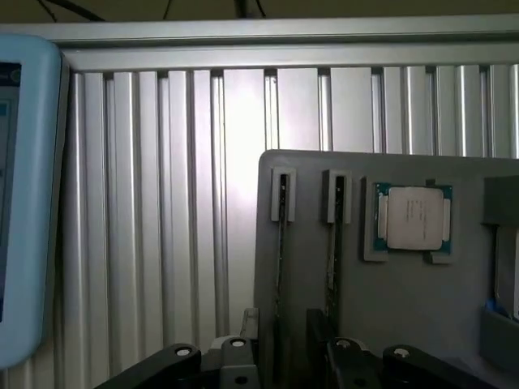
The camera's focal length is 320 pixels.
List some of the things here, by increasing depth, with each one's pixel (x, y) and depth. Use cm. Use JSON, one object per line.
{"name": "light blue tablet device", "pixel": [34, 74], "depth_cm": 20.1}
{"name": "silver metal block", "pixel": [507, 258], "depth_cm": 21.0}
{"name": "gray plastic tray", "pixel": [406, 298], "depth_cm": 22.6}

